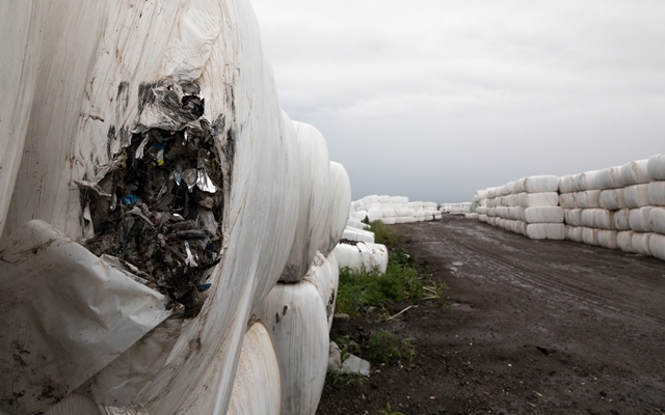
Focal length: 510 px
### camera to the hole in plastic wrap located at (161, 208) distance pls
I need it in m. Just the number.
1.42

### camera to the spot at (152, 200) distance pls
I need it in m. Just the number.
1.42

### camera to the spot at (129, 271) distance pls
I need it in m. Just the number.
1.40

### camera to the spot at (7, 140) distance pls
I need it in m. Just the number.
1.34

### camera to the spot at (5, 114) distance pls
I need it in m. Just the number.
1.33

